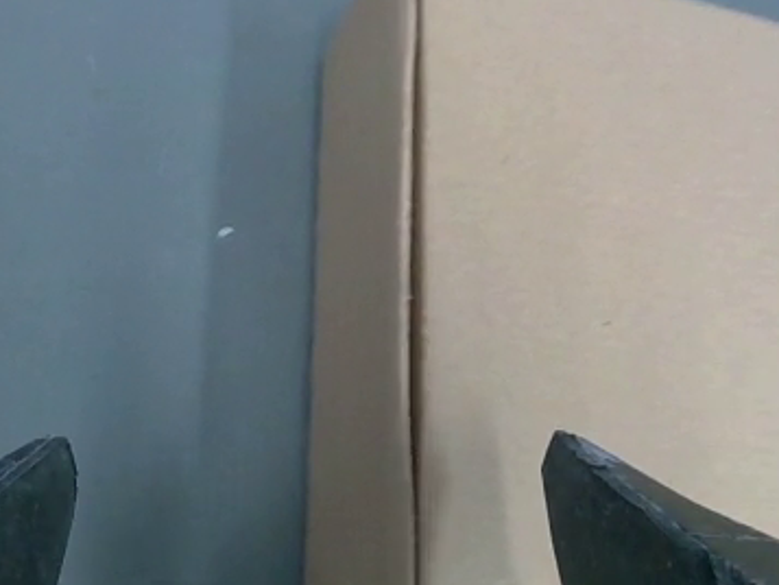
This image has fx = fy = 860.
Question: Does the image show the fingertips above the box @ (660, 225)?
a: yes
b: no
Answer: b

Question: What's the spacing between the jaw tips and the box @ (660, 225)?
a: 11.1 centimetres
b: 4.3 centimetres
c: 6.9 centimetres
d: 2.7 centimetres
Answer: a

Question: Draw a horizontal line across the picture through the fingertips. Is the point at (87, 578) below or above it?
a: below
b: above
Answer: a

